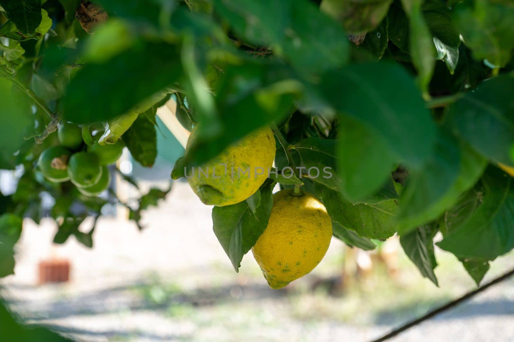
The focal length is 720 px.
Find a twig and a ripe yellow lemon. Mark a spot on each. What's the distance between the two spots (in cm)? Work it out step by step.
Twig: at (287, 151), depth ≈ 74.5 cm
Ripe yellow lemon: at (293, 238), depth ≈ 72.7 cm
Gap across the image ≈ 8.8 cm
Depth gap = 74.5 - 72.7 = 1.8 cm
Straight-line distance = √(gap across the image² + depth gap²) = √(8.8² + 1.8²) = 9.0 cm
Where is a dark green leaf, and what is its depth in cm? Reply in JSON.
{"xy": [116, 84], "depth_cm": 44.9}
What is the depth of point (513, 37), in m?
0.508
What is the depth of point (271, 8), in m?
0.457
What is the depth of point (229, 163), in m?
0.622
